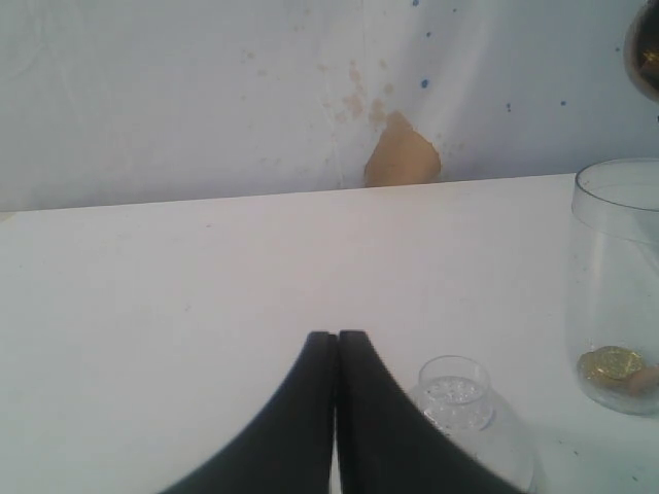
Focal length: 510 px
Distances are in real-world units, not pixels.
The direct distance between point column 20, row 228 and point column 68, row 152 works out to five inches.
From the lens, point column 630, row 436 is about thirteen inches away.
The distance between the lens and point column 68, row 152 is twenty-eight inches.
